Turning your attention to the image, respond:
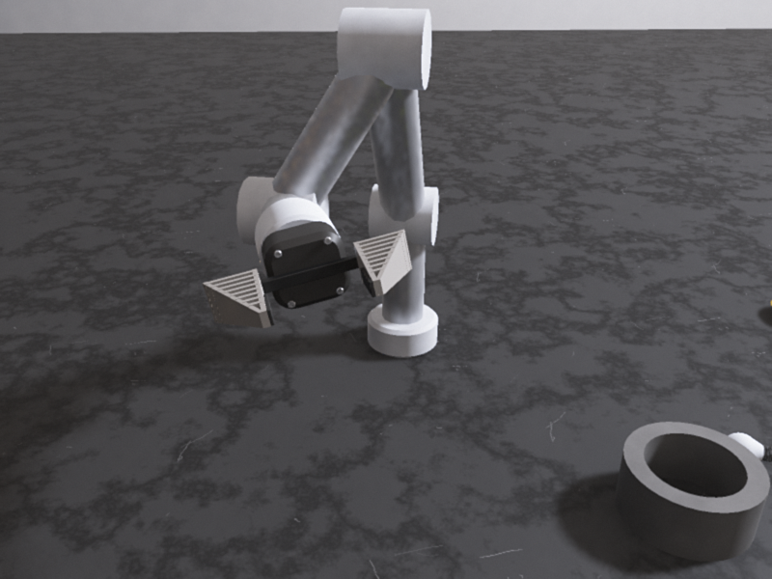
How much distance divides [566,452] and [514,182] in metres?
0.789

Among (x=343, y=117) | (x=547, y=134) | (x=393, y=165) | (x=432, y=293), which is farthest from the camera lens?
(x=547, y=134)

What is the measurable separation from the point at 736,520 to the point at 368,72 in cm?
42.9

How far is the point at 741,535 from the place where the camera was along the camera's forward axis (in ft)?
1.718

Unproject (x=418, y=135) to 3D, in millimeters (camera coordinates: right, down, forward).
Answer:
(29, -137, 634)

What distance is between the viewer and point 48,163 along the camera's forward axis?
1.447 meters

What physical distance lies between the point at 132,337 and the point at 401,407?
33.7cm

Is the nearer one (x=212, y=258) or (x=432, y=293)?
(x=432, y=293)

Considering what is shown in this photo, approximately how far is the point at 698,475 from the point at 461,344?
0.956ft

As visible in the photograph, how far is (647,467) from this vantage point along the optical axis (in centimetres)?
55.2

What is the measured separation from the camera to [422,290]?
776 mm

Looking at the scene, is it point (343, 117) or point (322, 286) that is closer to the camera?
point (322, 286)

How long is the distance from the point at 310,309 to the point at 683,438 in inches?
18.19

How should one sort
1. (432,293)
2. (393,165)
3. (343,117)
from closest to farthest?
(343,117) < (393,165) < (432,293)

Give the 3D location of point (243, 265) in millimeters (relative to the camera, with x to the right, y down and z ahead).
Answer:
(-201, -33, 1002)

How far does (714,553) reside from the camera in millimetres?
526

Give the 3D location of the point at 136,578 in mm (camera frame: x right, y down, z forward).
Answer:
(-180, 209, 514)

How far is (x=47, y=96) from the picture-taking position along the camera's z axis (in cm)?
204.2

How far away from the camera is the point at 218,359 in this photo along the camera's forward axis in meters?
0.780

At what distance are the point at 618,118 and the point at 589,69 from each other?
0.752 meters

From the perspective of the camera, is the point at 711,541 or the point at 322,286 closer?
the point at 322,286

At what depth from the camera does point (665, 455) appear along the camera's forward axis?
0.600m

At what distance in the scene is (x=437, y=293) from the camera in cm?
92.6
